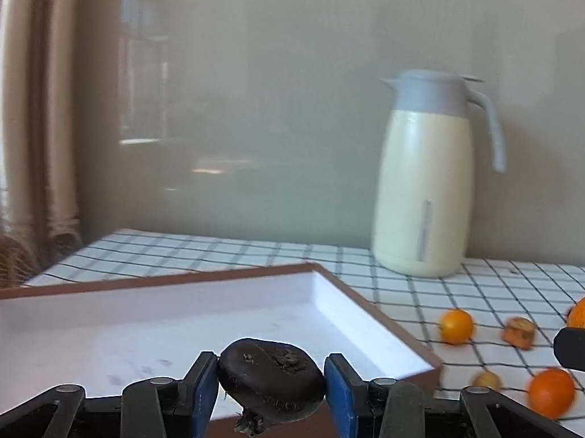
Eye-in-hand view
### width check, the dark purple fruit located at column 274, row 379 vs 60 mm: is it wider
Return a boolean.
false

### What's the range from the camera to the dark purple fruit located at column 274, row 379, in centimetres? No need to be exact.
I'd estimate 13 cm.

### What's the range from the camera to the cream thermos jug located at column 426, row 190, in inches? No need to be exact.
20 in, roughly.

